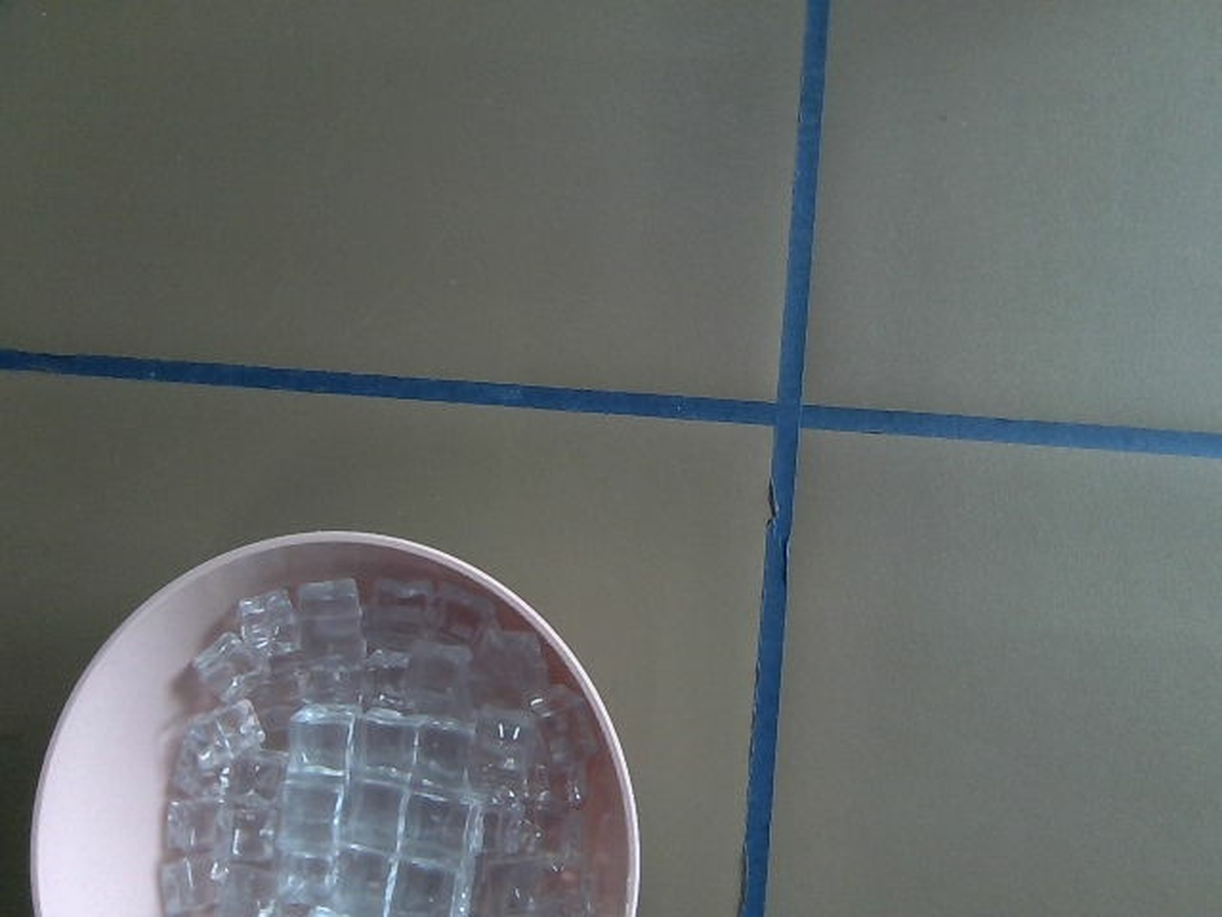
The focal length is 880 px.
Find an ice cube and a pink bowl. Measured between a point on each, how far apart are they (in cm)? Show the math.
Ice cube: pixel (231, 667), depth ≈ 33.9 cm
Pink bowl: pixel (100, 807), depth ≈ 31.6 cm
Offset across the image ≈ 5.9 cm
Depth offset = 33.9 − 31.6 = 2.3 cm
Straight-line distance = √(offset across the image² + depth offset²) = √(5.9² + 2.3²) = 6.3 cm
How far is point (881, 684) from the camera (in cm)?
36.6
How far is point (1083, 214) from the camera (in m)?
0.376
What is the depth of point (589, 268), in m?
0.395
